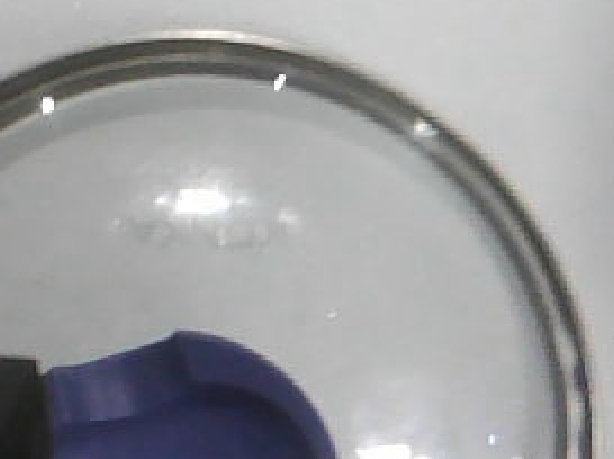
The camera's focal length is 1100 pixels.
- Which is at a greater distance from the camera, point 432,374 or point 131,439?
A. point 432,374 B. point 131,439
- A. point 432,374
- distance from camera to point 482,66?
A. 34 cm B. 23 cm C. 75 cm D. 51 cm
- B. 23 cm
- What's the depth to point 46,192?
A. 24 cm B. 93 cm C. 47 cm
- A. 24 cm
